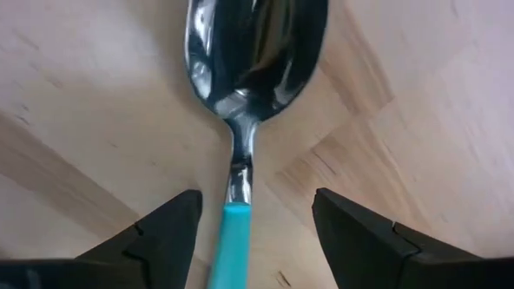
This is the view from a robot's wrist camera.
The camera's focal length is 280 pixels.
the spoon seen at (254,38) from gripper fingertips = 2.4 inches
